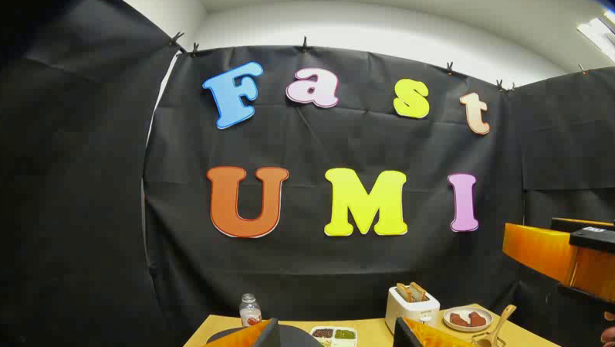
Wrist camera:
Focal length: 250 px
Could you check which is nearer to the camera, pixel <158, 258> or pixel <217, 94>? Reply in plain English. Comparing pixel <158, 258> with pixel <217, 94>, the nearer to the camera is pixel <158, 258>.
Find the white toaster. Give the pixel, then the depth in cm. <411, 308>, 50.6 cm
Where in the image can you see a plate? <468, 318>
